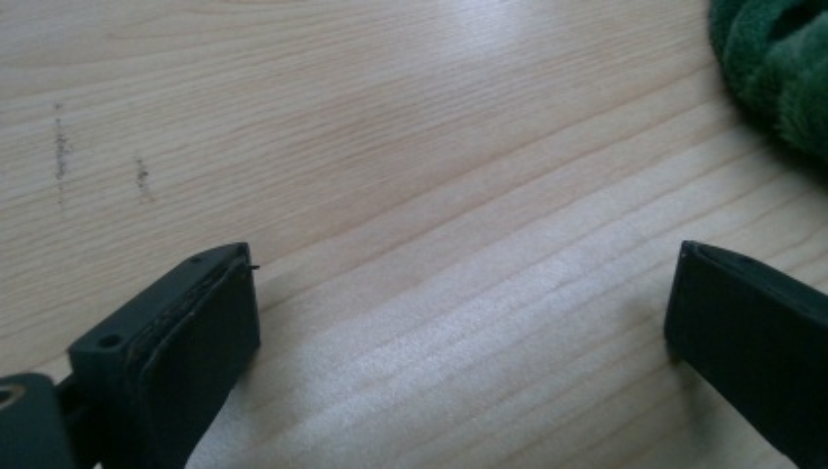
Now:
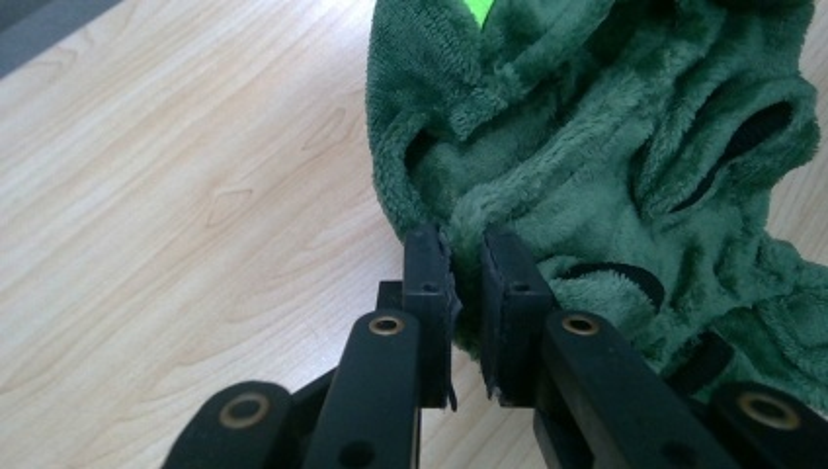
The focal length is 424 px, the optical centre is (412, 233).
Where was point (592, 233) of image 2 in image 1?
out of view
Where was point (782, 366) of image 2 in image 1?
out of view
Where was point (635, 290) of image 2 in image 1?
out of view
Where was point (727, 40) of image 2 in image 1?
moved
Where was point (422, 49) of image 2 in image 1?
moved
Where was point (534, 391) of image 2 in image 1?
on the gripper
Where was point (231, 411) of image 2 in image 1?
on the gripper
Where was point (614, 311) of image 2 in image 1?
out of view
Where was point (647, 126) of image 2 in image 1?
out of view
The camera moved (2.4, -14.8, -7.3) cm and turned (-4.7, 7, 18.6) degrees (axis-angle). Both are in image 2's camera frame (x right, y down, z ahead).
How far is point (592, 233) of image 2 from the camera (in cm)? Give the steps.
Match in image 1: out of view, so can't triangulate
Depth by eye ≈ 12.0 cm
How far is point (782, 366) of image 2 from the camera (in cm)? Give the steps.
Match in image 1: out of view, so can't triangulate
Depth by eye ≈ 16.8 cm
